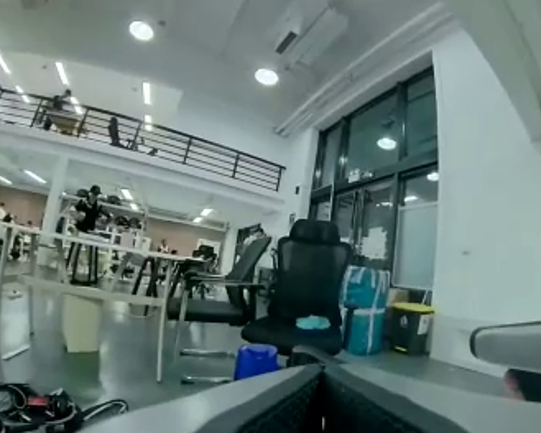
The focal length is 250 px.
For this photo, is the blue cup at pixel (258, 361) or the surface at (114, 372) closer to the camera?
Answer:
blue cup at pixel (258, 361)
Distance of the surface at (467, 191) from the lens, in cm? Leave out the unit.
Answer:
225
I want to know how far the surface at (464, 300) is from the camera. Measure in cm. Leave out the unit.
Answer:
198
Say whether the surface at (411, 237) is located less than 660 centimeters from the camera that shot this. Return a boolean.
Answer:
true
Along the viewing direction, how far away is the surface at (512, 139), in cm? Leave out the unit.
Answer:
185
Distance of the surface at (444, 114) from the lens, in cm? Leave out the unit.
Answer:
273
